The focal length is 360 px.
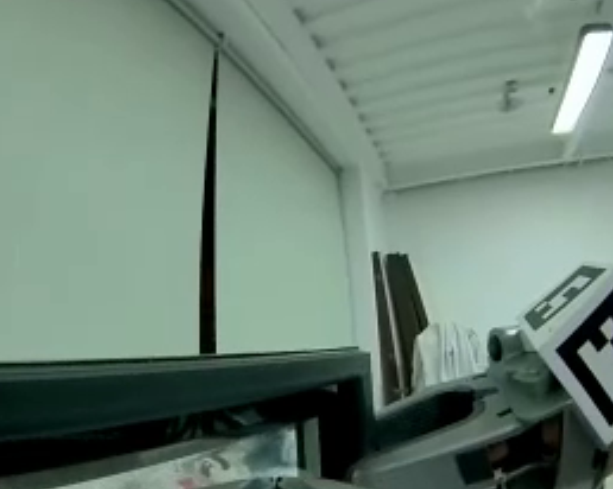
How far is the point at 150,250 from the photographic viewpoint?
3.871 feet

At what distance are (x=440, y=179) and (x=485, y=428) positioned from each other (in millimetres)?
3955

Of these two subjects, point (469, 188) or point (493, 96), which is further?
point (469, 188)

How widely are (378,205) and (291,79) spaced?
1.909m

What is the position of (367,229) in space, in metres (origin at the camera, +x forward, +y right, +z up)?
(3.082, 0.517, 0.137)

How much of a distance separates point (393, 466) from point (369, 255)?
2872 mm

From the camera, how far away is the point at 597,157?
3283 mm

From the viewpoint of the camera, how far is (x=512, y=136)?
11.129 ft

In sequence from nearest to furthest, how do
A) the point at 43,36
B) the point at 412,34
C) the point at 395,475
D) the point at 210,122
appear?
1. the point at 395,475
2. the point at 43,36
3. the point at 210,122
4. the point at 412,34

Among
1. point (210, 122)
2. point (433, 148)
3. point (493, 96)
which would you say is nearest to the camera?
point (210, 122)

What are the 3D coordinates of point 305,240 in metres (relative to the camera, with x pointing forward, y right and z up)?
(2.316, -0.007, 0.024)

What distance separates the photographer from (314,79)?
2366 millimetres

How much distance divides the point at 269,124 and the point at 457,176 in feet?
7.875

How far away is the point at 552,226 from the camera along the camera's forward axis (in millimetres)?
3299

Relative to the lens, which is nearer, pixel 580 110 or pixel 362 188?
pixel 580 110

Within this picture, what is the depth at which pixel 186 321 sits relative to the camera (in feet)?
4.244

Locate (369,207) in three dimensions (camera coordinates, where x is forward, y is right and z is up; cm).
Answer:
(330.0, 57.3, 34.1)

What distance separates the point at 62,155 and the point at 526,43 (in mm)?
2813

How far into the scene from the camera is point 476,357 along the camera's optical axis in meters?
2.320

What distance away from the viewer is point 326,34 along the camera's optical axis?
2192 mm

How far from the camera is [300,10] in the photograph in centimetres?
199.5

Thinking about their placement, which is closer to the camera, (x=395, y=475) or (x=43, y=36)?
(x=395, y=475)

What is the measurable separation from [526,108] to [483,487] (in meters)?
3.590
